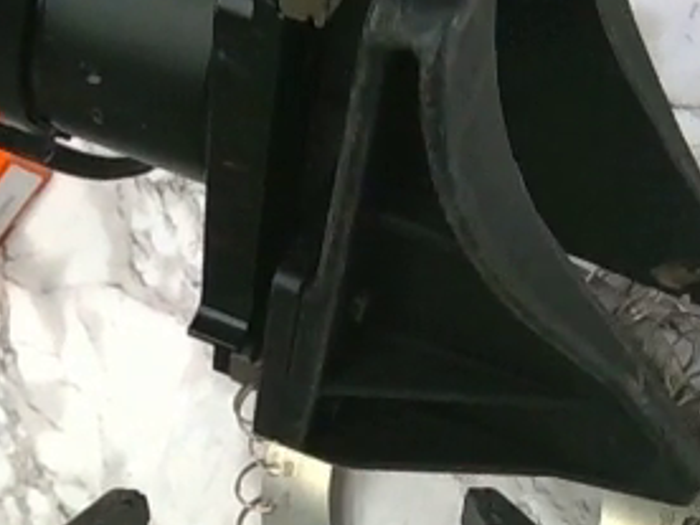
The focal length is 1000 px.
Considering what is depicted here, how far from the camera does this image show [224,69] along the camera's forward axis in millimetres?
139

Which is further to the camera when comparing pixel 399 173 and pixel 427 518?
pixel 427 518

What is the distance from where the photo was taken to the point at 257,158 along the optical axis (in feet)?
0.484

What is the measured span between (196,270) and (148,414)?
0.058 metres

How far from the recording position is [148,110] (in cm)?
16.3

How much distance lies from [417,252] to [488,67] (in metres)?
0.037

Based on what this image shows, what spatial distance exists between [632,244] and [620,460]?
0.170 feet

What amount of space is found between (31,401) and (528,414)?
303mm

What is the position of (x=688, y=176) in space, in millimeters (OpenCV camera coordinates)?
(67, -17, 202)

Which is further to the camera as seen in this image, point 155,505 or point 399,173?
point 155,505

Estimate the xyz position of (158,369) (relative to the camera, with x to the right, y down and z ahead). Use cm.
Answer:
(-7.4, 4.1, 38.2)

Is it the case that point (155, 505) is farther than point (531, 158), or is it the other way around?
point (155, 505)

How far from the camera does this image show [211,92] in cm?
14.3

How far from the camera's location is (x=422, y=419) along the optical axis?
0.621ft

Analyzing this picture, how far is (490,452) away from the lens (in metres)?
0.189

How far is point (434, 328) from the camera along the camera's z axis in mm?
173

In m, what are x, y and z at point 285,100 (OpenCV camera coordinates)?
(-0.009, -0.022, 0.143)

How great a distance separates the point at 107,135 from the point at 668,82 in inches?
6.65

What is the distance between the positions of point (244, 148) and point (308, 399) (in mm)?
48

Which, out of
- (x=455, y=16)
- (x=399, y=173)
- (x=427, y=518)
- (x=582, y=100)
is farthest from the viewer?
(x=427, y=518)

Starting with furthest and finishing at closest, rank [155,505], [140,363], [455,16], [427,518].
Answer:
[140,363] > [155,505] > [427,518] > [455,16]

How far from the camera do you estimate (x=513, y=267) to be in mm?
147

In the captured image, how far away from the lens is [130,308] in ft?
1.332
